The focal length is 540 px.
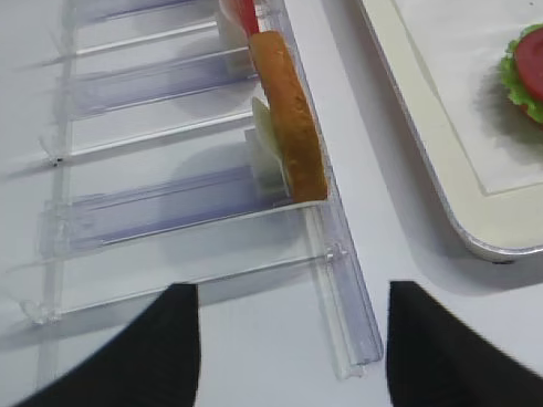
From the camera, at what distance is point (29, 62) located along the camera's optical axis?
448 millimetres

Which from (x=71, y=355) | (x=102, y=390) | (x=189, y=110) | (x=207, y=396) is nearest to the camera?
(x=102, y=390)

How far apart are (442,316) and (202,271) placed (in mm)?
233

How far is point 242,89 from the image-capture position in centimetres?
39.9

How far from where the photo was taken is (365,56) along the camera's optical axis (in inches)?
15.79

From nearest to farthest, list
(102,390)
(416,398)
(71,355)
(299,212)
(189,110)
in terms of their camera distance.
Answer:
1. (102,390)
2. (416,398)
3. (71,355)
4. (299,212)
5. (189,110)

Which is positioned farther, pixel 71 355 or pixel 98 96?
pixel 98 96

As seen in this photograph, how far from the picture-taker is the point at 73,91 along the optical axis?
1.382 ft

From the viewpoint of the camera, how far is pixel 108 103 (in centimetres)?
40.9

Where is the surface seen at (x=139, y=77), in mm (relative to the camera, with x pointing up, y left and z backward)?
(97, 101, -420)

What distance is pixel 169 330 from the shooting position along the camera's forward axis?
0.096m

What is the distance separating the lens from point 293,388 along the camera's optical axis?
27.5cm

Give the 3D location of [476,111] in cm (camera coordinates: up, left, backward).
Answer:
(6.1, -13.5, -35.3)

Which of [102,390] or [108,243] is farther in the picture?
[108,243]

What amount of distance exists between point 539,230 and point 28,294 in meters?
0.297

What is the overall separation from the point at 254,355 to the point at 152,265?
0.279 feet

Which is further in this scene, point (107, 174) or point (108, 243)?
point (107, 174)

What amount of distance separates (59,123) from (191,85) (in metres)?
0.100

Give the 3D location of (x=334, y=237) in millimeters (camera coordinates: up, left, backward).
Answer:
(-20, -37, -320)

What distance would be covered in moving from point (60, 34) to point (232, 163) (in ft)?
0.707

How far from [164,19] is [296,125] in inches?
9.98

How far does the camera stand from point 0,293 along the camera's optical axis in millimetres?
330

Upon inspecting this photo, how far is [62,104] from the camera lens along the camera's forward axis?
1.361 ft
